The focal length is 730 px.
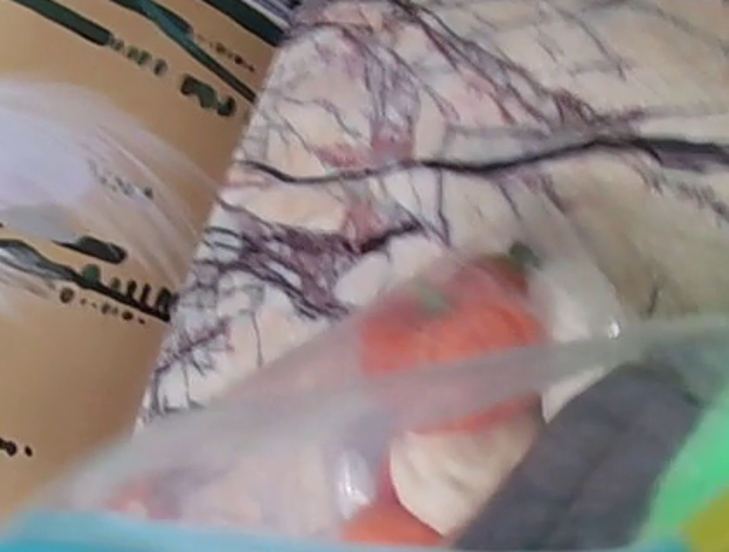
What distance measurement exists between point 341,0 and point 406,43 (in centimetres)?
10.0

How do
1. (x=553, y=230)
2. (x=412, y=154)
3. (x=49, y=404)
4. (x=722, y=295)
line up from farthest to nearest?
(x=49, y=404)
(x=412, y=154)
(x=553, y=230)
(x=722, y=295)

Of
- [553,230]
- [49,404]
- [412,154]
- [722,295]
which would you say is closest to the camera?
[722,295]

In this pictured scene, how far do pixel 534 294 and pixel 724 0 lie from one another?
0.189m

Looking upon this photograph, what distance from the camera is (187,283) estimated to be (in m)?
0.579

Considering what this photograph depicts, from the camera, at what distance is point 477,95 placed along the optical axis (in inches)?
16.63

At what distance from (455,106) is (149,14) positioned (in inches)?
10.98

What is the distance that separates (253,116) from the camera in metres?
0.579

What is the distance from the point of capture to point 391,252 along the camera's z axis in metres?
0.439

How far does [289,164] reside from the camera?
528mm

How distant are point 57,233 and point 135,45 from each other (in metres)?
0.164

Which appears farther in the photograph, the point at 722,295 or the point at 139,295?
the point at 139,295

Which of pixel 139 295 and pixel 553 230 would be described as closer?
pixel 553 230

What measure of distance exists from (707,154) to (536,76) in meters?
0.116

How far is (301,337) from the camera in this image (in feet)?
1.561

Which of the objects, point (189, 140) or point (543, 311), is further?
point (189, 140)

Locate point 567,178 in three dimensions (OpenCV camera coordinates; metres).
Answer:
(0.105, -0.052, 0.367)

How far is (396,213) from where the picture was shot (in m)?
0.444

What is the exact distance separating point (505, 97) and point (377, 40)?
5.12 inches

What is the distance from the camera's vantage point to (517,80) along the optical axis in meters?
0.404

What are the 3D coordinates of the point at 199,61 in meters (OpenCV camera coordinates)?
(-0.137, -0.185, 0.587)

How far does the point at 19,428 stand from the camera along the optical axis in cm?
53.0

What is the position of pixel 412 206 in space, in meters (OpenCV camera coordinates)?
(0.028, -0.042, 0.437)
